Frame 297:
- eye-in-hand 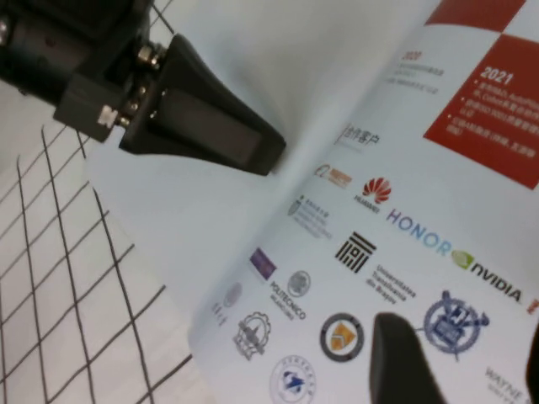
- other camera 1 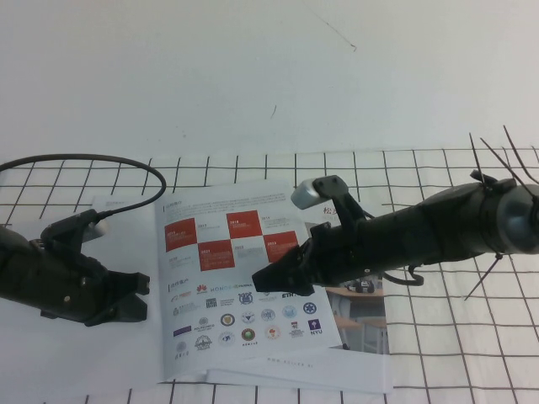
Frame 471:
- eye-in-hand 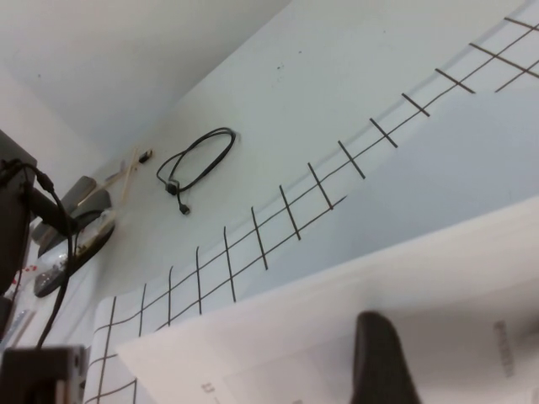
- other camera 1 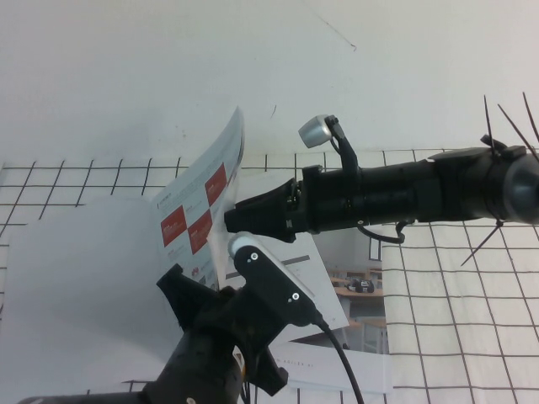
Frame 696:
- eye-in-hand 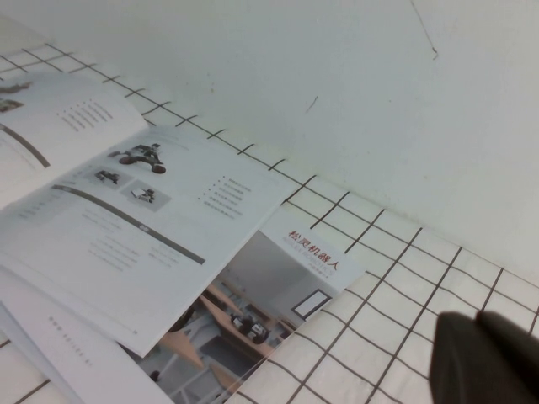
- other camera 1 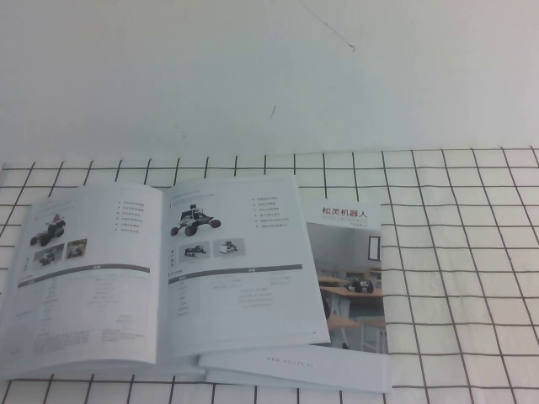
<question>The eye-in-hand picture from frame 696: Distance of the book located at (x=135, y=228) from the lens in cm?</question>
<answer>48.6 centimeters</answer>
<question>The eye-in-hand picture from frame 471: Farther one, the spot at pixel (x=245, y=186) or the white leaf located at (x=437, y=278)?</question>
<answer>The spot at pixel (x=245, y=186)</answer>
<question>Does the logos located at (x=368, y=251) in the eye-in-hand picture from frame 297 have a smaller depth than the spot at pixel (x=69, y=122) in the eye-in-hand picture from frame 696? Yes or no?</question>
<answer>Yes</answer>
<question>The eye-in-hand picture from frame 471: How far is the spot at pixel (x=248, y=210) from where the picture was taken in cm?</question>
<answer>57.0 centimeters</answer>
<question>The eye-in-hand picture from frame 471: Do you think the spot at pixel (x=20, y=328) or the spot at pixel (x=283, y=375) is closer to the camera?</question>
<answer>The spot at pixel (x=283, y=375)</answer>
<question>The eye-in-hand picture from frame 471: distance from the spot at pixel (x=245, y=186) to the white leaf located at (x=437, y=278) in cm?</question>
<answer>48.8 centimeters</answer>
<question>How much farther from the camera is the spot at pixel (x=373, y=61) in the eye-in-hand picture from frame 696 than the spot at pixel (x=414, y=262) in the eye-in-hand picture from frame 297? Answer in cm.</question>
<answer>35.9 centimeters</answer>
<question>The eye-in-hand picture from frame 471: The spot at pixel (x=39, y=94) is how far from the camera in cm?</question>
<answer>94.1 centimeters</answer>
